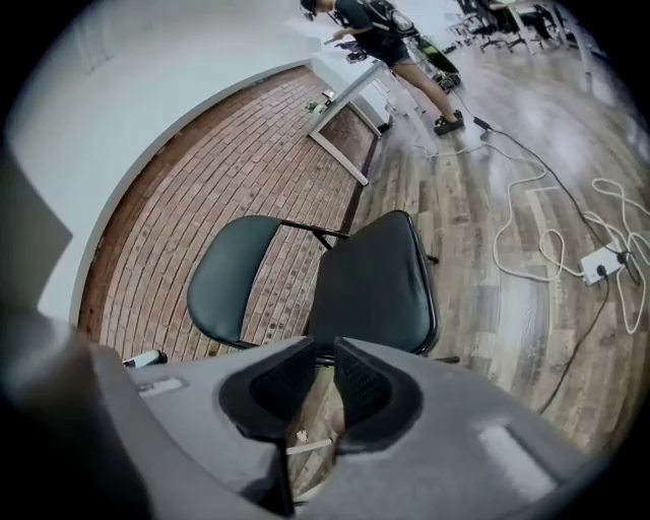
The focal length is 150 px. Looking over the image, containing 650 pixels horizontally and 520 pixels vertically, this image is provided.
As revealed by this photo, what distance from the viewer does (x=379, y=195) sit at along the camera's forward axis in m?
1.208

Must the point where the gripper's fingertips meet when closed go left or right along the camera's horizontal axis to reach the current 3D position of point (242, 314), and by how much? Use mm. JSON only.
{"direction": "left", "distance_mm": 217}

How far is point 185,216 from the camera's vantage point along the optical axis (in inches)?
24.97

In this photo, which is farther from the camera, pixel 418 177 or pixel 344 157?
pixel 344 157

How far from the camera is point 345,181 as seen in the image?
133.5 cm

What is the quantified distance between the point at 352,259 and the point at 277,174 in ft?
2.871

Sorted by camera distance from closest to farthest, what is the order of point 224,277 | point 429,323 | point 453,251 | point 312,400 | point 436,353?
point 429,323
point 224,277
point 436,353
point 453,251
point 312,400

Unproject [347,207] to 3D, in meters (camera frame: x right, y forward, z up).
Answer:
(0.186, 1.327, 0.502)

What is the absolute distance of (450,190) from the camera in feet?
2.312

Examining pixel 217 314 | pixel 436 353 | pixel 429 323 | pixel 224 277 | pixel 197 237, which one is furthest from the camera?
pixel 197 237

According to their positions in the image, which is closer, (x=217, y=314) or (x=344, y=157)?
(x=217, y=314)

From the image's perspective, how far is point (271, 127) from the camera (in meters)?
0.919

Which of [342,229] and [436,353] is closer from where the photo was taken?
[436,353]

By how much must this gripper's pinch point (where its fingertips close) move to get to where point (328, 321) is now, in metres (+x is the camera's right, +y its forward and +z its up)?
(0.012, 0.338, -0.117)

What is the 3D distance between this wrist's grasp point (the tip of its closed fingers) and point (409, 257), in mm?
295

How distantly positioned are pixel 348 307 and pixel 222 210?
2.773ft

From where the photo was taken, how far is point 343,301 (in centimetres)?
43.3

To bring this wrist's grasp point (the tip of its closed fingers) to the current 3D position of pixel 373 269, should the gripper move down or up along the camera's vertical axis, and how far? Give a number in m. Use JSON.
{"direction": "up", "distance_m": 0.039}

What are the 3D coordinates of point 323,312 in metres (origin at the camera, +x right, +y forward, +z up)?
(-0.011, 0.482, -0.154)

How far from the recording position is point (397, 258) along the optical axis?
0.347 m

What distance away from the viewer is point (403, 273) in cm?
31.7

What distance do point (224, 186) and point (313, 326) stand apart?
90.2 centimetres

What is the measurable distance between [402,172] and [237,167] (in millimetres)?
1235

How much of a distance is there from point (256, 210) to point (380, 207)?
0.889 m

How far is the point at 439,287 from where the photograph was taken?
0.586 metres

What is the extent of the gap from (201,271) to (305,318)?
0.781m

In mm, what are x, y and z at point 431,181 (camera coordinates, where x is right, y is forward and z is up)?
(687, 840, 548)
